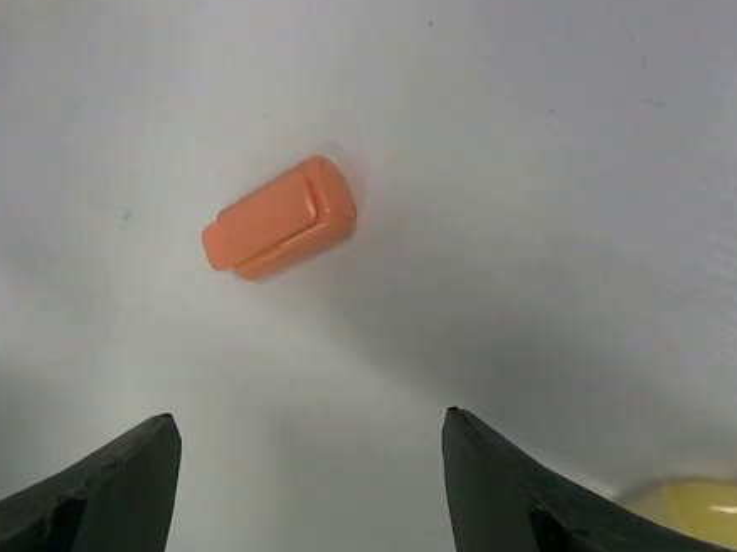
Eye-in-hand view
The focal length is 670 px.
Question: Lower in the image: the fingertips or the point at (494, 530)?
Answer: The point at (494, 530)

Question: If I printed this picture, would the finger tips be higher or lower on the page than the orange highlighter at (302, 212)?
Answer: Lower

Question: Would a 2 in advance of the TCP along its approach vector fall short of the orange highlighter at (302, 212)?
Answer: Yes

